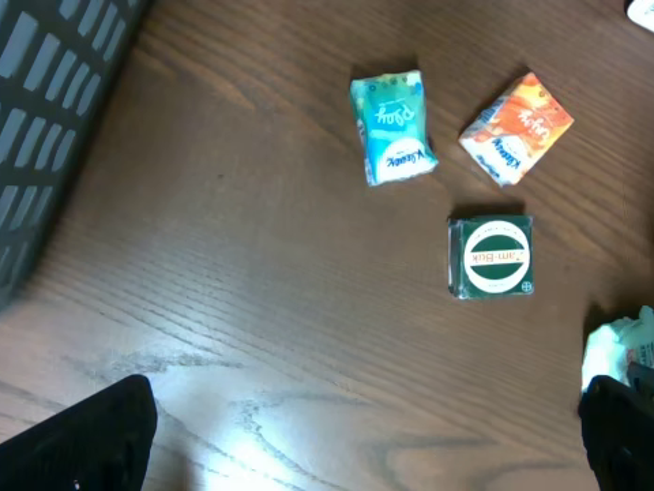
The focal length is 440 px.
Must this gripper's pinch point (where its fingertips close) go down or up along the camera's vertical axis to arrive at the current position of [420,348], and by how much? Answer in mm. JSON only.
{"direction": "down", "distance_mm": 50}

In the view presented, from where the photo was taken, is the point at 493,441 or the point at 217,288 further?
the point at 493,441

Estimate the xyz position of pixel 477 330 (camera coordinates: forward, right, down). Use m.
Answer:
(0.362, 0.127, 0.071)

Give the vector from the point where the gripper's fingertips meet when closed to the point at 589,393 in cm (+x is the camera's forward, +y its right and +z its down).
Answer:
(-0.9, 4.6, -0.4)

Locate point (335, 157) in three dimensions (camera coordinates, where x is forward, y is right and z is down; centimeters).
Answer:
(34.2, 0.7, -6.8)

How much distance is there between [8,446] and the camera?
0.232 ft

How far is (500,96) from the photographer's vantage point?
1.092 feet

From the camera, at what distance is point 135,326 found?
1.101 feet

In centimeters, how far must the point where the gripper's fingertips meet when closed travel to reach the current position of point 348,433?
28.7

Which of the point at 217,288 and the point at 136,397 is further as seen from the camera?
the point at 217,288

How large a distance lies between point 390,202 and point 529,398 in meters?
0.211

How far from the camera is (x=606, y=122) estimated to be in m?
0.362

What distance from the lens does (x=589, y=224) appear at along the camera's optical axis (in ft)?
1.200

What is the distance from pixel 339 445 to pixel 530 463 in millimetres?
173

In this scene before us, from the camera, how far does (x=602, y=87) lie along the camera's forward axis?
14.17 inches

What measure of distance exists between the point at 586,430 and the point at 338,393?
0.927 feet

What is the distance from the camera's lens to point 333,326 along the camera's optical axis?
13.77 inches

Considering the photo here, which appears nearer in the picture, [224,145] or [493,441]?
[224,145]

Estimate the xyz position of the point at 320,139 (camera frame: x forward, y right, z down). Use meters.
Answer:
(0.340, -0.004, -0.081)

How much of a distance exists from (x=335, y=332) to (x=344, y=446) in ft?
0.311

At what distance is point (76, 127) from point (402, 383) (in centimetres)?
29.2

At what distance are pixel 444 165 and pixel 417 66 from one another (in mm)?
81

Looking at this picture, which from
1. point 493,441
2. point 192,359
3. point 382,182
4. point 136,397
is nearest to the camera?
point 136,397

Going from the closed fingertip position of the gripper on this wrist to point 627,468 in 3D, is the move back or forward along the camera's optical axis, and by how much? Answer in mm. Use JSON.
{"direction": "back", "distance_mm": 23}

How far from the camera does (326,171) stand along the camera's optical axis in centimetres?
34.2

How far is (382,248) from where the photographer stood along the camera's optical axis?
350mm

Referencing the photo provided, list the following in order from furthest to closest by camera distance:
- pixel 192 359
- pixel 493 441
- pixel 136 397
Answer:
pixel 493 441, pixel 192 359, pixel 136 397
